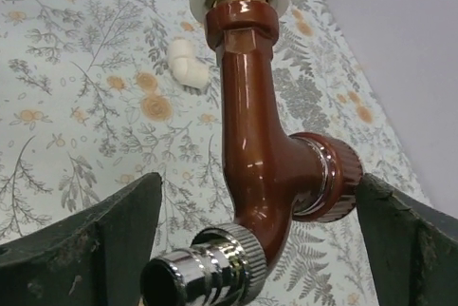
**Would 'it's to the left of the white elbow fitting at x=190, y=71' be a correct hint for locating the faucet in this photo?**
No

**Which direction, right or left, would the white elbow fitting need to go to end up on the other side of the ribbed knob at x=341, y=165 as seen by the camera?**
Right

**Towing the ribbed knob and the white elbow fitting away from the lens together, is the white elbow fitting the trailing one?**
No

